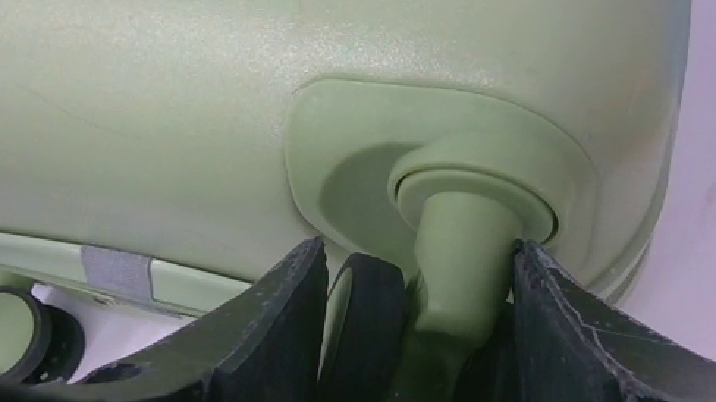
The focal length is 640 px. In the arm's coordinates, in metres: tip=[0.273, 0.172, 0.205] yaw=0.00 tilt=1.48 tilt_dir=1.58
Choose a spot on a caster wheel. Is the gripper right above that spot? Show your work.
Caster wheel: at (9, 336)
Going straight down, the gripper lands at: (417, 252)
Gap right in the picture ≈ -0.235 m
Gap up in the picture ≈ 0.045 m (measured in the arm's xy plane; from this camera angle, the point appears below the landing spot)
Picture right, in the arm's axes = (cos(yaw), sin(yaw)) = (cos(0.00), sin(0.00)) = (1.000, 0.000)
Picture up, in the arm's axes = (-sin(yaw), cos(yaw)) = (0.000, 1.000)
Move = gap right × picture right + gap up × picture up = -0.235 × (1.000, 0.000) + 0.045 × (0.000, 1.000) = (-0.235, 0.045) m
Goal = tip + move = (0.273, 0.172) + (-0.235, 0.045) = (0.038, 0.217) m
Distance to move = √((-0.235)² + 0.045²) = 0.239 m
Lined up (within 0.02 m)? 0.239 ≥ 0.02, so no
